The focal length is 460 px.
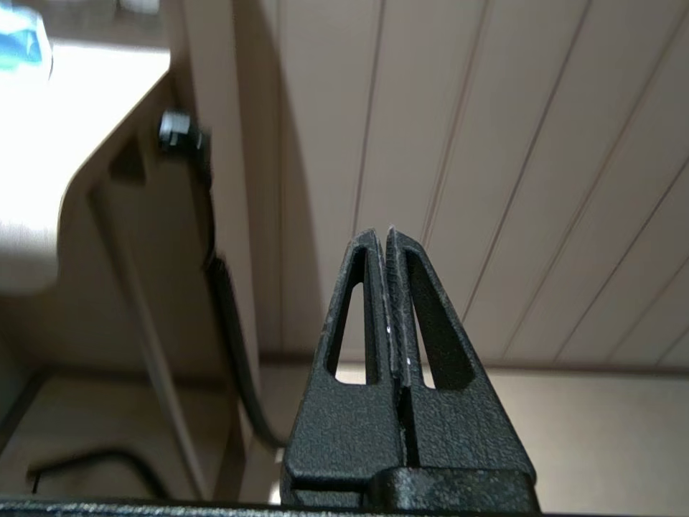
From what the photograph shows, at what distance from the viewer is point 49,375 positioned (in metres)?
1.012

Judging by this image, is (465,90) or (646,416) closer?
(465,90)

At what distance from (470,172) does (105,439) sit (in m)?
0.880

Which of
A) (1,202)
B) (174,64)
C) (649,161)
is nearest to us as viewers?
(1,202)

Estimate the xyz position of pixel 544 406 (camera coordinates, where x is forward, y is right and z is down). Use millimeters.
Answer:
(1049, 457, 337)

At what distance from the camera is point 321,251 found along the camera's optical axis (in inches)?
33.06

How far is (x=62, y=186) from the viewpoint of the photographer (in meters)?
0.247

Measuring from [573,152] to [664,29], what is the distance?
183 mm

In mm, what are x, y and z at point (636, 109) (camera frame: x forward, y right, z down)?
(639, 409, -208)

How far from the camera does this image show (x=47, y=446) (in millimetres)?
911

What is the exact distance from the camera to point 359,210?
768mm

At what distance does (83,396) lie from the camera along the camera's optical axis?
98.9cm

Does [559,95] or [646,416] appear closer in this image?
[559,95]

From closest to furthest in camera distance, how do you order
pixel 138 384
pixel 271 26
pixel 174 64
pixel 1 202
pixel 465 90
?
pixel 1 202
pixel 174 64
pixel 271 26
pixel 465 90
pixel 138 384

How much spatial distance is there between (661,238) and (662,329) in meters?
0.310

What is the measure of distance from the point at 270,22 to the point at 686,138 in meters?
0.612

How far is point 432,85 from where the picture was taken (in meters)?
0.613

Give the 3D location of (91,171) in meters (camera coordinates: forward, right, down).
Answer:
(0.268, -0.149, -0.051)

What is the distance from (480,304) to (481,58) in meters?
0.518

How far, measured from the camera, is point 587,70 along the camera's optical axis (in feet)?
1.968

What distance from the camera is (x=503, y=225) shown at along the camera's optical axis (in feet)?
2.604

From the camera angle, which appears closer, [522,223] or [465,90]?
[465,90]

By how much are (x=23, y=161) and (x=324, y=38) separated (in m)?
0.416
